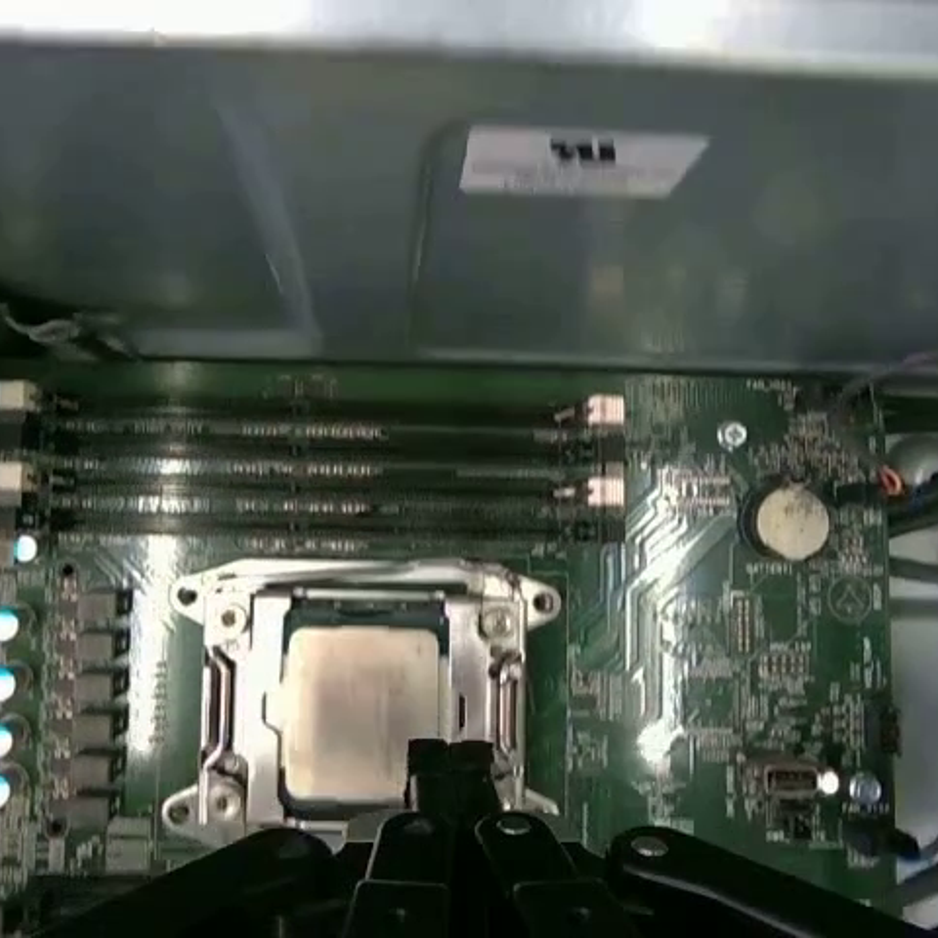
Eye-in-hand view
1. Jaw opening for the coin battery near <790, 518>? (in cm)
around 2.3 centimeters
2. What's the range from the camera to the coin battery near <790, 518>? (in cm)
around 20.5 centimeters
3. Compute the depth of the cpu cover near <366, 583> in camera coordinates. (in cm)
around 20.2 centimeters
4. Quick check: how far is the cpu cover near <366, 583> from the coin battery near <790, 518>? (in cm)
around 11.4 centimeters
